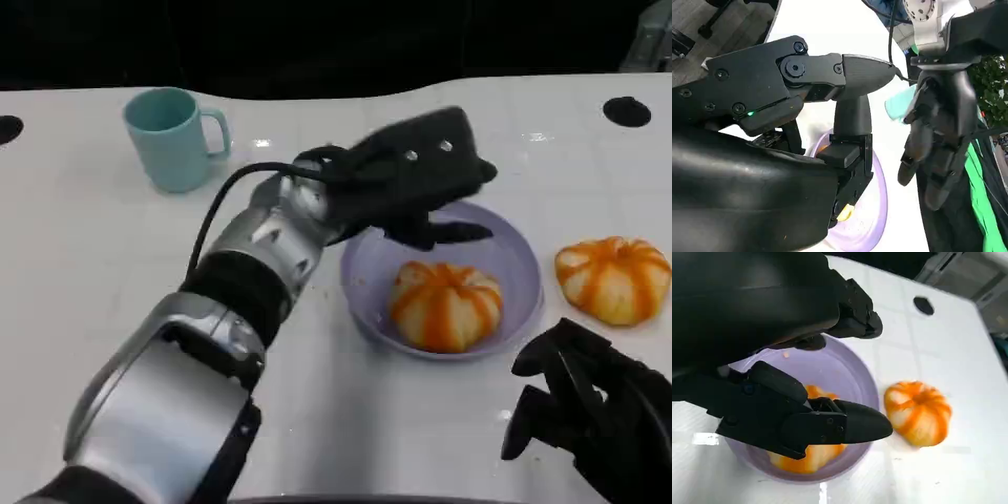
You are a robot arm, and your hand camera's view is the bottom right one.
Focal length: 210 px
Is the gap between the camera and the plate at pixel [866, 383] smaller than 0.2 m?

nope

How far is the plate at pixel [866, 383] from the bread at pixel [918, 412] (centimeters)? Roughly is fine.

8 cm

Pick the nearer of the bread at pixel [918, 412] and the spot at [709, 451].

the spot at [709, 451]

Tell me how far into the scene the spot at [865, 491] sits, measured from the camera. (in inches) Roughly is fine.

10 in

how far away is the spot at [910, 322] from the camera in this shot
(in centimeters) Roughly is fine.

43 cm

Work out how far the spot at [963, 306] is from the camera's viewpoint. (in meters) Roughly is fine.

0.53 m

